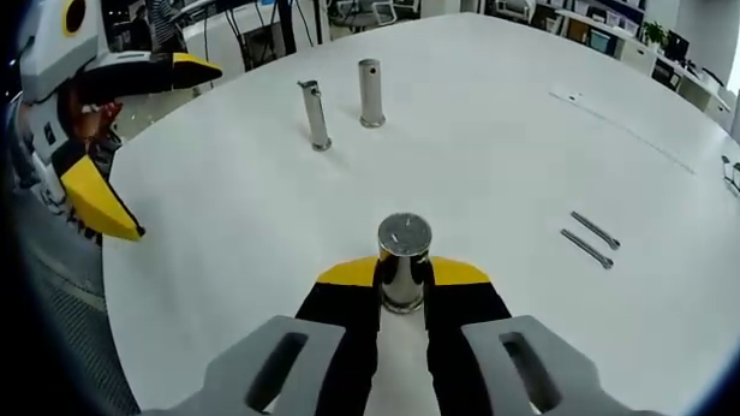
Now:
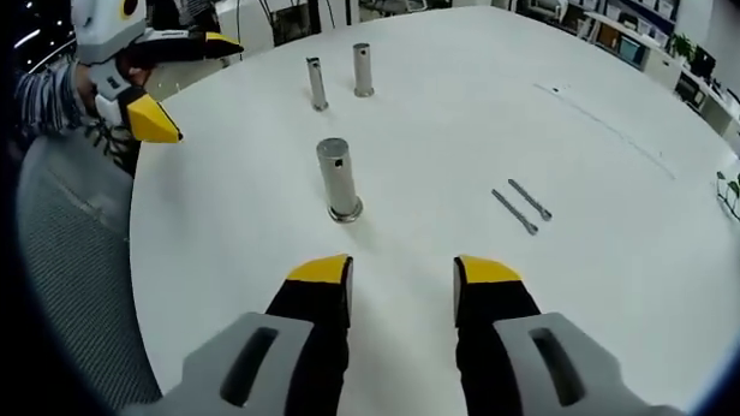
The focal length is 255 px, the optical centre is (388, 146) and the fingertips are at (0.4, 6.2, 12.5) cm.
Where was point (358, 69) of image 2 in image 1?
[366, 92]
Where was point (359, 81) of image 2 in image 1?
[367, 107]
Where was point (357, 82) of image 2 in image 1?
[364, 109]
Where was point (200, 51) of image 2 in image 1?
[166, 78]
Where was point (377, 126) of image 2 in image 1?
[398, 163]
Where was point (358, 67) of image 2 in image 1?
[366, 90]
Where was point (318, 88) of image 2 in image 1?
[318, 121]
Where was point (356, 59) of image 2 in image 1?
[363, 79]
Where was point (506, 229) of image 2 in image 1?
[584, 271]
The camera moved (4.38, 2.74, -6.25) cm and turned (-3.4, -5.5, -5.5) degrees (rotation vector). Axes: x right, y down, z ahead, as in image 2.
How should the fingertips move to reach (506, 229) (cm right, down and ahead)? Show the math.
Match in image 1: (584, 271)
Lens distortion: too large to triangulate
Depth ~ 17.2 cm
Right of the camera ~ 9.0 cm
Down from the camera ~ 6.3 cm
Offset = (right, down, depth) - fingertips = (9.0, 6.3, 17.2) - (0.4, 6.2, 12.5) = (8.6, 0.1, 4.7) cm
If I closed now, would that point be between the fingertips? no
